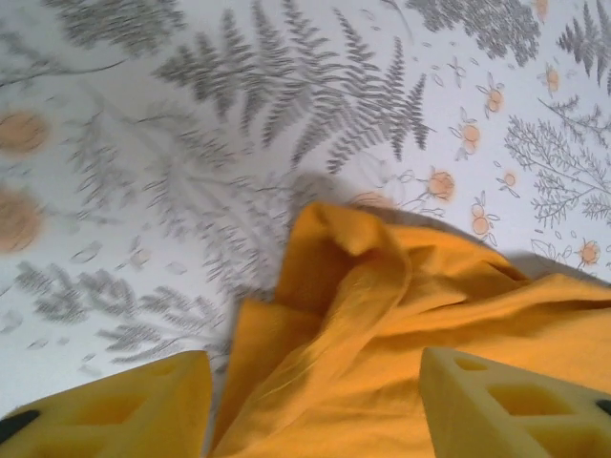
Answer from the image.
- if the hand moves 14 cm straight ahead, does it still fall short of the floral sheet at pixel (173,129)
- no
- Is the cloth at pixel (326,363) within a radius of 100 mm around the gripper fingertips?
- yes
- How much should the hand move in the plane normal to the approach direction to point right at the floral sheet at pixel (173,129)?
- left by 2.7 in, up by 1.5 in
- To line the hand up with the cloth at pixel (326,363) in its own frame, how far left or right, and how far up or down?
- right by 0.2 in, down by 1.7 in
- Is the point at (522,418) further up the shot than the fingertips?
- no
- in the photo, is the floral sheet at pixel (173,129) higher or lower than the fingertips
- higher
